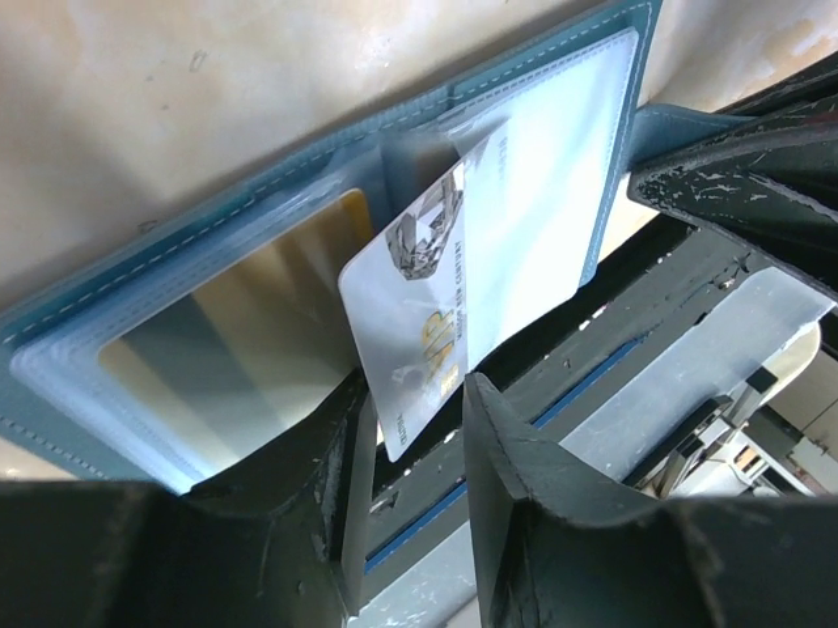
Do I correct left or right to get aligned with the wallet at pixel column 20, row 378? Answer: left
